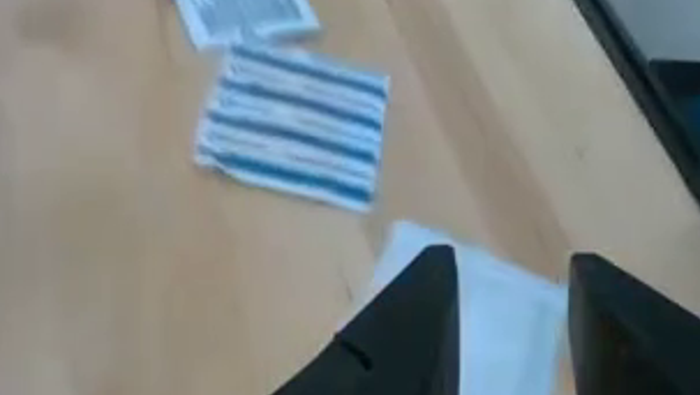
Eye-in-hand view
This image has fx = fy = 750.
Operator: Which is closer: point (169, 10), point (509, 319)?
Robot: Point (509, 319) is closer to the camera.
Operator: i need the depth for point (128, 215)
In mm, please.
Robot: Roughly 231 mm from the viewpoint.
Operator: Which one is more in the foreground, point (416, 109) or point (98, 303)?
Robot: I'd say point (98, 303).
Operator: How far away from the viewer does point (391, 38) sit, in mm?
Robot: Approximately 298 mm.
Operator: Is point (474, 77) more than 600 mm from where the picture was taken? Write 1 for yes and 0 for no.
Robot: 0
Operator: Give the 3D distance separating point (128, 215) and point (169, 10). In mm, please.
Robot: It's about 87 mm.
